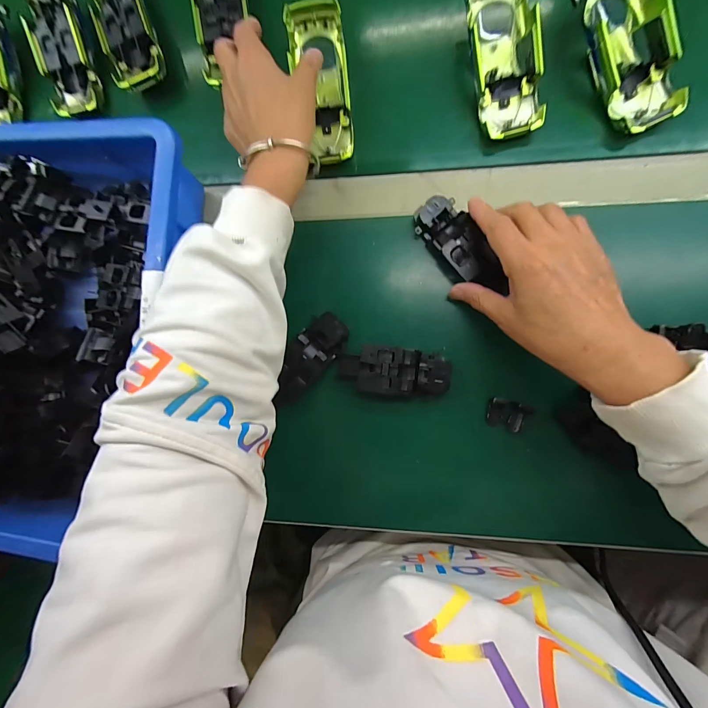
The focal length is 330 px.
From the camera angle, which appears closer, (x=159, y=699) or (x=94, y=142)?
(x=159, y=699)

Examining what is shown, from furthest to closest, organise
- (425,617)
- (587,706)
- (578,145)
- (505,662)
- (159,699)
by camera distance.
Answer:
1. (578,145)
2. (425,617)
3. (505,662)
4. (587,706)
5. (159,699)

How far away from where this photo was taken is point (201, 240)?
0.695 ft

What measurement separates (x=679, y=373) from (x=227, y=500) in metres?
0.276

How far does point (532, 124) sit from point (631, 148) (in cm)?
9.7

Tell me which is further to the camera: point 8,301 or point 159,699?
point 8,301

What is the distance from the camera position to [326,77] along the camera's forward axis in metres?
0.328

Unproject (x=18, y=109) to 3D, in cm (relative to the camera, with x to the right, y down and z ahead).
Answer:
(-39.3, -28.8, 38.0)

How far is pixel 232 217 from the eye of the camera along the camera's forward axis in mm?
232

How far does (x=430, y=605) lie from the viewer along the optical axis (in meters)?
0.217

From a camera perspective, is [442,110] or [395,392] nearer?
[395,392]

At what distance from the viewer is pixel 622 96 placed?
295mm

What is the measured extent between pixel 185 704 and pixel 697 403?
287mm

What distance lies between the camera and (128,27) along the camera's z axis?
0.335 meters

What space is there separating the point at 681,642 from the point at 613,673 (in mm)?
649

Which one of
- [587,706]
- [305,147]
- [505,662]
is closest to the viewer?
[587,706]

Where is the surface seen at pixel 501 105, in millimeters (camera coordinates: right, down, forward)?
(141, -238, 309)

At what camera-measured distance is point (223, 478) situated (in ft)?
0.620

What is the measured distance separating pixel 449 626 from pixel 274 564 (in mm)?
785

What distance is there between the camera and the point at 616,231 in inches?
11.70

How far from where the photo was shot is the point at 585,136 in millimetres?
312

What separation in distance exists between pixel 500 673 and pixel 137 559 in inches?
7.82

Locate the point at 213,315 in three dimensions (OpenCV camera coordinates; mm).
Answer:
(-88, -24, 205)
